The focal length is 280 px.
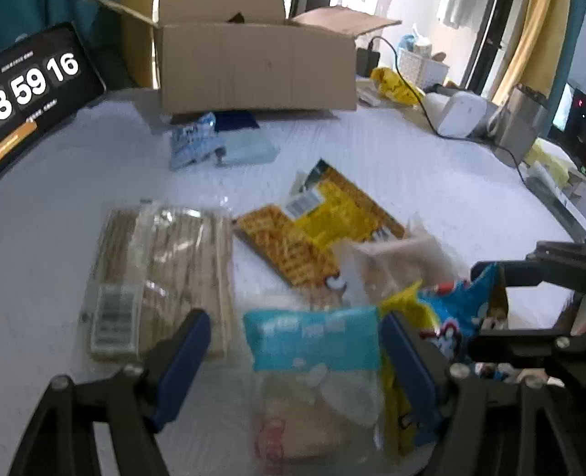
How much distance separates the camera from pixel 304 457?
0.320 ft

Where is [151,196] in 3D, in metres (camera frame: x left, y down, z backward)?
(0.121, -0.035, -0.217)

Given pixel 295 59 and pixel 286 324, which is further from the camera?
pixel 295 59

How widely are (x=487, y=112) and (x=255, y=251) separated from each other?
0.607 metres

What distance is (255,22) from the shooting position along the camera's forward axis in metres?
0.431

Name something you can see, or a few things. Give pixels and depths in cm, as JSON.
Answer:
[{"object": "light-blue header", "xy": [316, 342], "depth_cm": 12.2}, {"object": "white round table", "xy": [410, 167], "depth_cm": 32.4}]

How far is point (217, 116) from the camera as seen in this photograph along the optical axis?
30.4cm

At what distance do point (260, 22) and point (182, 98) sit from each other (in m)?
0.332

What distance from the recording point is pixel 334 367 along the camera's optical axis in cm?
11.6

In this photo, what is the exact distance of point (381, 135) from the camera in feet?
1.228

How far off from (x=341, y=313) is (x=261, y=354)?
0.043m

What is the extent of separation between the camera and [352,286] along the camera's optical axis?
156mm

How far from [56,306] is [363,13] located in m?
0.598

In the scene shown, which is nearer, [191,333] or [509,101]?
[191,333]

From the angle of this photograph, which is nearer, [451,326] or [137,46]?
[451,326]

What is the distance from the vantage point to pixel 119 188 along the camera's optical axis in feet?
0.715

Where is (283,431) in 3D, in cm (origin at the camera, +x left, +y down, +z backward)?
(0.4, 8.1, -9.8)

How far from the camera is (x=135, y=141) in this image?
27.7 cm
